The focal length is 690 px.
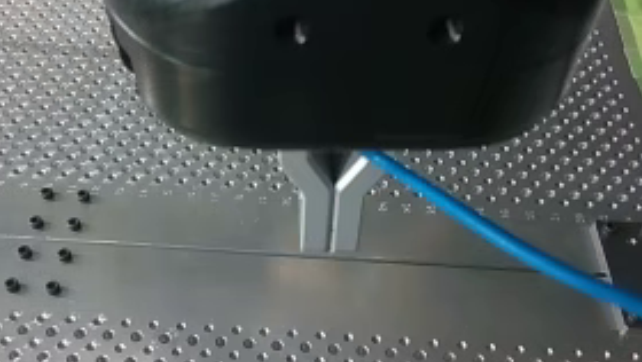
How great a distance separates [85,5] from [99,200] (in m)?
0.279

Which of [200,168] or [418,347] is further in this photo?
[200,168]

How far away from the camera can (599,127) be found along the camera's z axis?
2.167ft

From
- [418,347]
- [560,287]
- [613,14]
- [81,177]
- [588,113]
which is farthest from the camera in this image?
[613,14]

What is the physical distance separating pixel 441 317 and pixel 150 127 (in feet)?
1.002

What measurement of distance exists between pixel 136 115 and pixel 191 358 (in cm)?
25.5

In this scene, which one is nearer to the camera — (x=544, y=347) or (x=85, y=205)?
(x=544, y=347)

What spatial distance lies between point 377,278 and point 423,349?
0.214ft

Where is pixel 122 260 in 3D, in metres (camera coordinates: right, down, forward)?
(-0.152, 0.061, 0.526)

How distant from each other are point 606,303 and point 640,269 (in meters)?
0.044

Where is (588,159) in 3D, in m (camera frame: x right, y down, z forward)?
(0.234, -0.019, 0.632)

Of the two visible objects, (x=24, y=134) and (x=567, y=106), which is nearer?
(x=24, y=134)

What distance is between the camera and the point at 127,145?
607 mm

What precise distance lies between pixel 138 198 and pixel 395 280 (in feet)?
0.719

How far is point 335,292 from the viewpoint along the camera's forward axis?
1.705 ft

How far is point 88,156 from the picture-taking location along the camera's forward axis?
0.594m

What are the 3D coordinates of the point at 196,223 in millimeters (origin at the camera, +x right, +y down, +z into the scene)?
(-100, 34, 554)

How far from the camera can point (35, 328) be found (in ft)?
1.578

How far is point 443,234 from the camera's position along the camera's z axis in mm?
564

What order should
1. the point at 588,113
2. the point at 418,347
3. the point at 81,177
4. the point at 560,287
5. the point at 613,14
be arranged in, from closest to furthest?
the point at 418,347 → the point at 560,287 → the point at 81,177 → the point at 588,113 → the point at 613,14

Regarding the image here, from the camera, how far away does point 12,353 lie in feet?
1.539

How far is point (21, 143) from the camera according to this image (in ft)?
1.970

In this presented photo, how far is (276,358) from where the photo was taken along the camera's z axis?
479 millimetres
